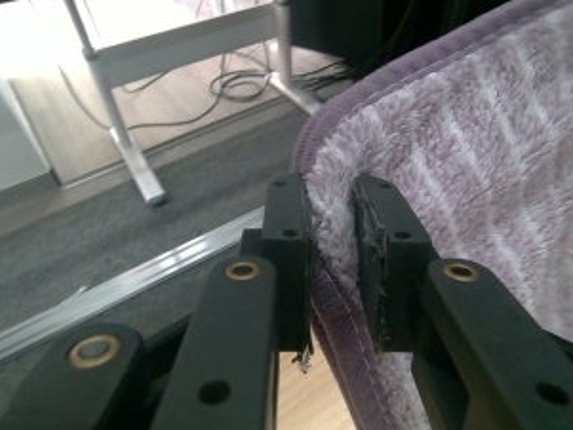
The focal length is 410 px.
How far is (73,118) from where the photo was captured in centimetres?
180.1

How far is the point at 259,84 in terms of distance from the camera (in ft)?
6.465

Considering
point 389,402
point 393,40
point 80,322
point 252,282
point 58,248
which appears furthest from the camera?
point 393,40

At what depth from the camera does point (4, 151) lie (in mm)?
1338

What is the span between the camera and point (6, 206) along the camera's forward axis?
4.711ft

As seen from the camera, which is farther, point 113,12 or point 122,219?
point 113,12

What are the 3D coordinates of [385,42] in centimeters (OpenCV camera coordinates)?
(39.4, -68.4, 162.2)

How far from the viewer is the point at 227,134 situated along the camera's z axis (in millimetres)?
1709

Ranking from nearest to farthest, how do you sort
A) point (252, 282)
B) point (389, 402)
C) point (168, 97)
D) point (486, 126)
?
1. point (252, 282)
2. point (389, 402)
3. point (486, 126)
4. point (168, 97)

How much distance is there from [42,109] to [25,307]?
105.4 centimetres

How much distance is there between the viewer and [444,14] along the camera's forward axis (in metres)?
1.253

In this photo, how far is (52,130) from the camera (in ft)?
5.733

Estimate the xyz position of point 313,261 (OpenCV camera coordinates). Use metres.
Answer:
(0.006, 0.010, 0.088)

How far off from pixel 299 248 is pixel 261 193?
54.51 inches

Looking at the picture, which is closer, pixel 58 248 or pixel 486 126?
pixel 486 126

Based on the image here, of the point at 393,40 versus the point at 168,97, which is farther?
the point at 168,97

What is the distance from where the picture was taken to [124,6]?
1705 millimetres

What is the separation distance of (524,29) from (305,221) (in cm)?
9.0

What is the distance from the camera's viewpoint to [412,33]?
1519mm

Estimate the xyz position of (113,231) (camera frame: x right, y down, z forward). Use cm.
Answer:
(-55.7, 5.3, 135.3)

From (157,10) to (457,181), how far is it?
6.434 feet

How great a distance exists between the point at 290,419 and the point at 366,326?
11.71 inches

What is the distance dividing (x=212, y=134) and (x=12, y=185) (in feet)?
2.371
